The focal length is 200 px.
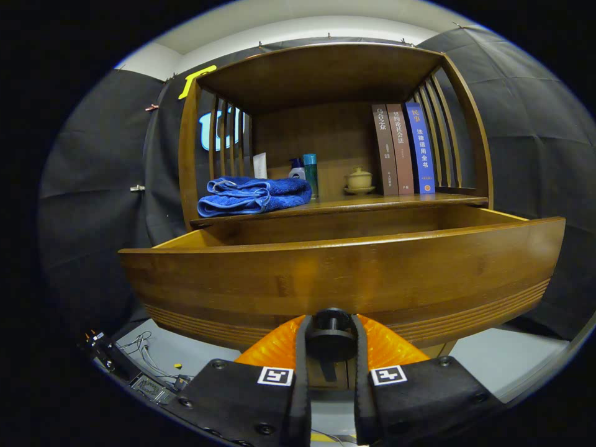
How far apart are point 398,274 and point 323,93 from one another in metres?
0.606

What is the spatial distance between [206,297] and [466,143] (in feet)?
3.631

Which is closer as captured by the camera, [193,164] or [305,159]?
[193,164]

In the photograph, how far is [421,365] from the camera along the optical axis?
0.166ft

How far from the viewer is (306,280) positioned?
141mm

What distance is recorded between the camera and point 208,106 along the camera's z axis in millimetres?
944

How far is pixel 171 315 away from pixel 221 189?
28.3cm

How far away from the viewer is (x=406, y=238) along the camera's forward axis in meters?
0.123

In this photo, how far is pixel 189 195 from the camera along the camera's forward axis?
0.343m

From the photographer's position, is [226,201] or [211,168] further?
[211,168]

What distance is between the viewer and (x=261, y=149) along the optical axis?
2.076ft

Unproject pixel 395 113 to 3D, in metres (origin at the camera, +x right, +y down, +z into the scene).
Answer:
(0.221, -0.312, 0.384)

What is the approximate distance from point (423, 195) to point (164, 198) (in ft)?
4.346

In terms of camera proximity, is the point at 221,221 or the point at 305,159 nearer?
the point at 221,221

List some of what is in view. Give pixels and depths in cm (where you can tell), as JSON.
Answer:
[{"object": "countertop", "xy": [403, 200], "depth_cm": 27.9}, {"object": "cabinet", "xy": [328, 124], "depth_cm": 57.1}, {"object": "drawer", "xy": [341, 273], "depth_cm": 13.5}, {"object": "small lidded pot", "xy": [359, 180], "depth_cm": 50.2}, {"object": "folded blue towel", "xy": [253, 194]}]

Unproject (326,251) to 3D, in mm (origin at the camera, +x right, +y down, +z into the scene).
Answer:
(19, 21, 134)

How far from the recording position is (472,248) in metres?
0.111

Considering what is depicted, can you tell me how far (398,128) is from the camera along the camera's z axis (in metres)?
0.391
